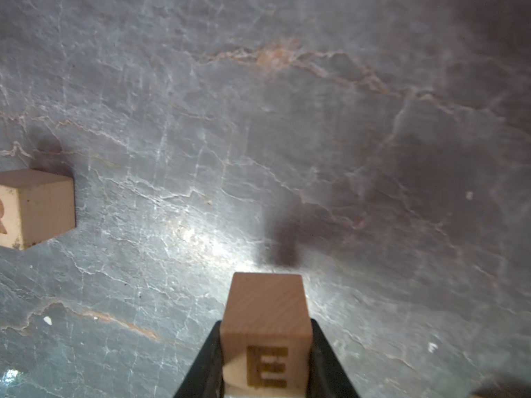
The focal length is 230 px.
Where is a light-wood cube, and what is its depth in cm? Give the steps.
Pixel: (19, 204)
Edge pixels: (15, 170), (24, 249)
Size in the image = sqrt((24 - 15)^2 + (249 - 170)^2) = 80 px
True size ≈ 4.1 cm
Distance = focal length * true size / size in the image = 230 * 4.1 / 80 = 11.8 cm
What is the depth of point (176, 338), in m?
0.16
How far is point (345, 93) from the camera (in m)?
0.11
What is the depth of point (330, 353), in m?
0.07
